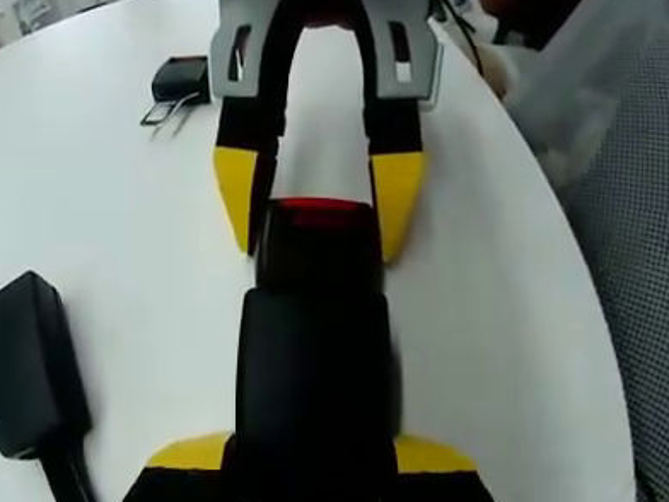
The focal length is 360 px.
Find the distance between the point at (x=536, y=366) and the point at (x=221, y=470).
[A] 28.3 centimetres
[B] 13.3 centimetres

[B]

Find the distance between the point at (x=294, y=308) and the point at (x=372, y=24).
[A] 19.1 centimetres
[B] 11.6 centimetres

[B]

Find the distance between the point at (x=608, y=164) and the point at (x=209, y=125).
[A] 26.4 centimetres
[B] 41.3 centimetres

[A]

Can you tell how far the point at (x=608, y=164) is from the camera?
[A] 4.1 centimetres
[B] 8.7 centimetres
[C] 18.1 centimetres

[C]

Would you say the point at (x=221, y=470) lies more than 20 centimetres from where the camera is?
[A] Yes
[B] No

[B]

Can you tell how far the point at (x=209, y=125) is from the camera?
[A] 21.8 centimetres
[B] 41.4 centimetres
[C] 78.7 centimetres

[A]

